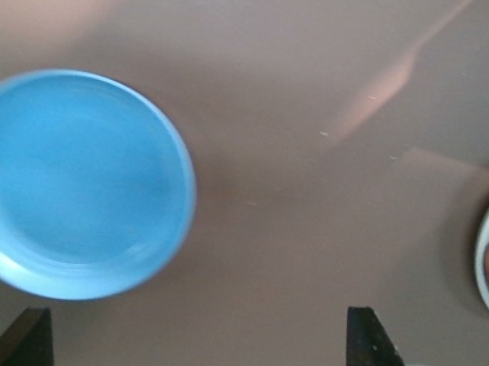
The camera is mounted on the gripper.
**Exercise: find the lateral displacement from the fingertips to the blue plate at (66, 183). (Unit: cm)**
13.2 cm to the left

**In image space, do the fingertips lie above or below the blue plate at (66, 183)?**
below

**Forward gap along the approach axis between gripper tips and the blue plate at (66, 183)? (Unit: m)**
0.263 m

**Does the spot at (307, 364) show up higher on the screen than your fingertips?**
no

